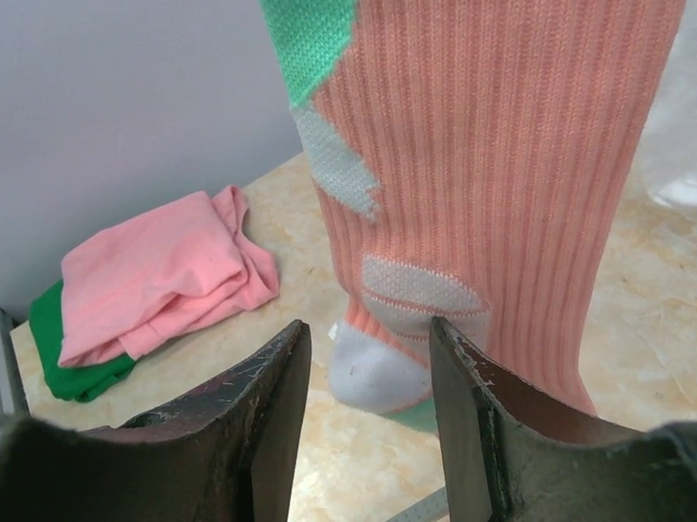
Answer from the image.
Relative to the gripper, the argyle sock near <469, 102> is on the right.
Depth-wise, along the approach, the argyle sock near <469, 102> lies in front of the fingers by 21 millimeters.
